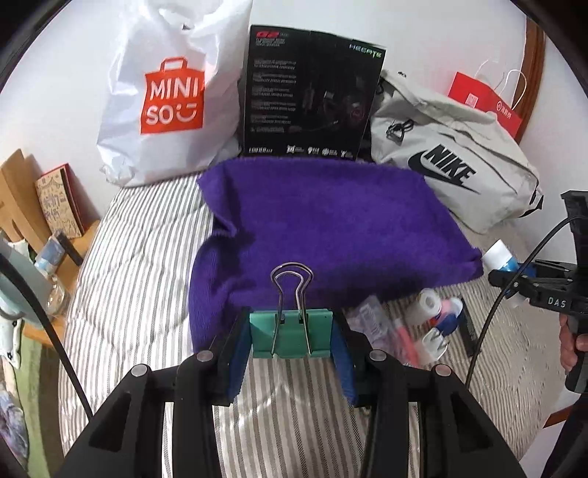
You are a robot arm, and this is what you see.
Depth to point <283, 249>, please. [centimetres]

24.4

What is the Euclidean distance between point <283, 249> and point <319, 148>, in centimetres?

22.7

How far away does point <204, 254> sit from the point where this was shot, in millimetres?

181

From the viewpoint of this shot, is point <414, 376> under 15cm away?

Yes

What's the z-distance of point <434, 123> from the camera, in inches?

11.7

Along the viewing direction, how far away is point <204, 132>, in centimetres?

25.9

